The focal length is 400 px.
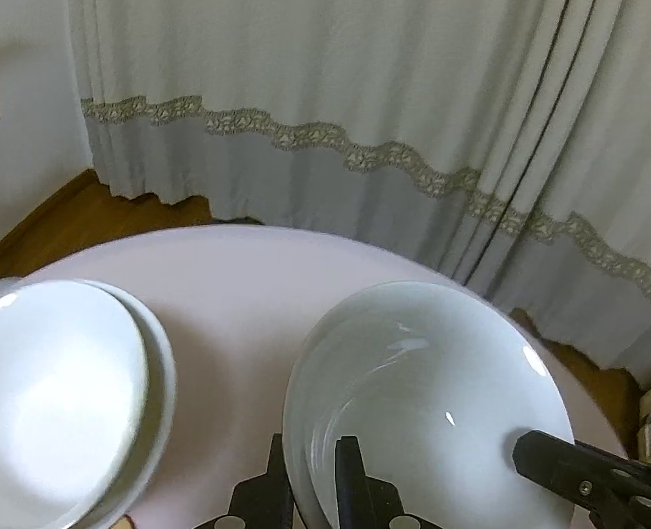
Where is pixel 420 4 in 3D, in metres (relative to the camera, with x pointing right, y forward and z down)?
(0.207, 0.760, -0.585)

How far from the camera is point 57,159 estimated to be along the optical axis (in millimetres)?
1360

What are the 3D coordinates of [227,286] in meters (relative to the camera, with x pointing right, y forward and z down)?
(-0.072, 0.298, 0.015)

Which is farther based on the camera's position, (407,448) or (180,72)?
(180,72)

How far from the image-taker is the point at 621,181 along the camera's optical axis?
2.623 ft

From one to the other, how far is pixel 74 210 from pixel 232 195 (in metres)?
0.675

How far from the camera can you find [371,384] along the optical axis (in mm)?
184

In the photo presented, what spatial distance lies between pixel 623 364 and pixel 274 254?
4.433 ft

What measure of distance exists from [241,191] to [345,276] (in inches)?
42.94

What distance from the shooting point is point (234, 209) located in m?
1.391

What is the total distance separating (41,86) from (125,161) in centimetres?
47.4

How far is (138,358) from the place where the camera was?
169 millimetres

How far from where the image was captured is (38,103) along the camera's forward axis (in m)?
1.163

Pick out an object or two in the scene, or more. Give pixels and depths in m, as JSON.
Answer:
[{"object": "pale bowl", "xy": [430, 406], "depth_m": 0.189}, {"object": "round pinkish worktop", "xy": [222, 297], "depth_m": 0.290}]

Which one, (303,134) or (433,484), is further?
(303,134)

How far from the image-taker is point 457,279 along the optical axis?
116.5cm

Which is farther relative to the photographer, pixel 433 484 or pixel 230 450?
pixel 230 450

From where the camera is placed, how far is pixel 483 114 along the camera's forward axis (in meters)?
0.874
